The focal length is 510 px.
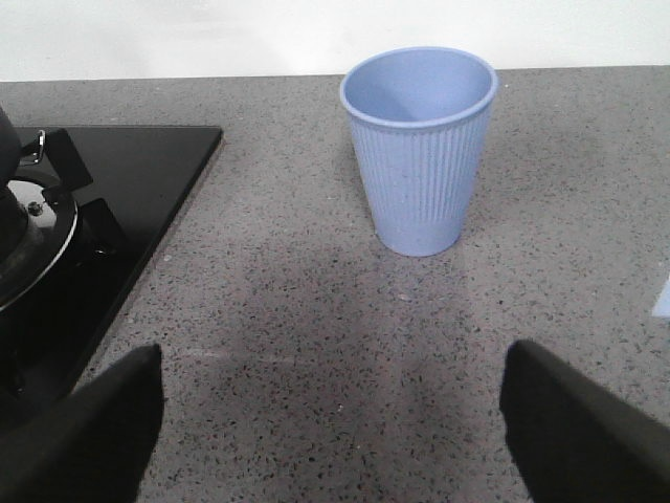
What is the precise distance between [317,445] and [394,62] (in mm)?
214

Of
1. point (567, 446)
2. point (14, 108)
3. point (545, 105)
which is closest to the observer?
point (567, 446)

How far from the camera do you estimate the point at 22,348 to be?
0.308 meters

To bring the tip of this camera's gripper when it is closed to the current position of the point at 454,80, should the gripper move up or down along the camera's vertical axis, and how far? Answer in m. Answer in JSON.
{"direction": "up", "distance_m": 0.124}

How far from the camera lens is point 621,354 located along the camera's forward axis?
10.41 inches

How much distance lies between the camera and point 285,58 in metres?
0.518

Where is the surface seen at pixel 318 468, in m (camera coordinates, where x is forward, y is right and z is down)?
(0.242, -0.009, 0.107)

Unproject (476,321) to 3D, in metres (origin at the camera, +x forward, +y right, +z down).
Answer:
(0.289, 0.078, 0.045)

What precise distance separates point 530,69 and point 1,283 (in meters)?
0.458

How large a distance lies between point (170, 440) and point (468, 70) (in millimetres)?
252

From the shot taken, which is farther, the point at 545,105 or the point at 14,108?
the point at 14,108

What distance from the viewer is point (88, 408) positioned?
8.5cm

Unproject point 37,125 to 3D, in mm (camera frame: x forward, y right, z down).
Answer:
(520, -303, -116)

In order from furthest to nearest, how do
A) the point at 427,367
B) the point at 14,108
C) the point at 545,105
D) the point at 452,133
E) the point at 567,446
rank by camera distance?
the point at 14,108 → the point at 545,105 → the point at 427,367 → the point at 452,133 → the point at 567,446

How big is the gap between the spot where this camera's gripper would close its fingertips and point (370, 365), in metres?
0.165

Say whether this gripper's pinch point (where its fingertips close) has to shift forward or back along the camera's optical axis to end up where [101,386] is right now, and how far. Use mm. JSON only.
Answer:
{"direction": "back", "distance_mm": 25}

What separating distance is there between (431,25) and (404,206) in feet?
0.825

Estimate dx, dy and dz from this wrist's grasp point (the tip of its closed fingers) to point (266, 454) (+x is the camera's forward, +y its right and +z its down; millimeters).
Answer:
(133, -36, 72)

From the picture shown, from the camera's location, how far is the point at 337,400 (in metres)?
0.265

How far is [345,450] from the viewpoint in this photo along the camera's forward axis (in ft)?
0.810

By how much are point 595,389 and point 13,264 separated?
373 millimetres

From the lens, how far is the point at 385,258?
33.2 cm

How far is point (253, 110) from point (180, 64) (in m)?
0.121

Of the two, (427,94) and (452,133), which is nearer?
(452,133)

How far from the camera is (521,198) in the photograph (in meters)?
0.357

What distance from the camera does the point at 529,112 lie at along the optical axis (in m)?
0.429
